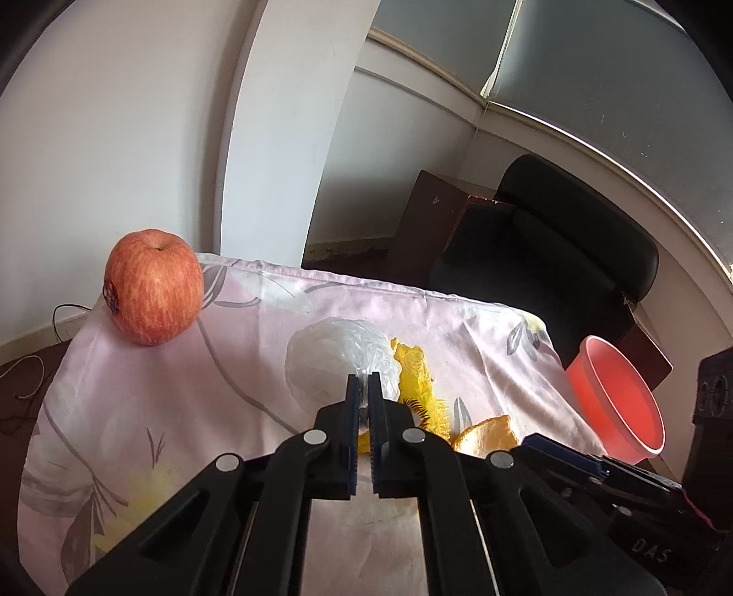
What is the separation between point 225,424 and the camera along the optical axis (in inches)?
5.89

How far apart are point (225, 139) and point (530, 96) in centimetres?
141.9

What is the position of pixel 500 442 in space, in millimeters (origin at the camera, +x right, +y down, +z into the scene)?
(105, 101, 183)

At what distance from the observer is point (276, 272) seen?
251 mm

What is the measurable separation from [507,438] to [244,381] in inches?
7.84

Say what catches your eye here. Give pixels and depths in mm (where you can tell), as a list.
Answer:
- brown cabinet (426,229): 801 mm
- pink bin (616,404)
- pink flowered cloth (183,390): 154 mm
- red apple (154,287): 140 mm
- crumpled clear plastic bag (335,358)
- black chair (550,257): 911 mm

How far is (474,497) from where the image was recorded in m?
0.064

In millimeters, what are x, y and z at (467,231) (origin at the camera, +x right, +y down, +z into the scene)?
(314, -241, 793)

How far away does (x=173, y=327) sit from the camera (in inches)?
6.43

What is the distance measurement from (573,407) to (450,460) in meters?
0.283

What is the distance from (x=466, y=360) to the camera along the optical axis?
26.1 centimetres

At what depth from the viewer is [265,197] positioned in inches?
25.73

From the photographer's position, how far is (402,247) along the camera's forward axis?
2.893ft

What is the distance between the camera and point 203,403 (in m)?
0.154

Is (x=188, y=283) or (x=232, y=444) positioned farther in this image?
(x=188, y=283)

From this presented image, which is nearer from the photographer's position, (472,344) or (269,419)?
(269,419)

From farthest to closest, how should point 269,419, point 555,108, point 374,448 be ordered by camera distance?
point 555,108 → point 269,419 → point 374,448

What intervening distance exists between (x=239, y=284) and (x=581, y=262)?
113.8 centimetres
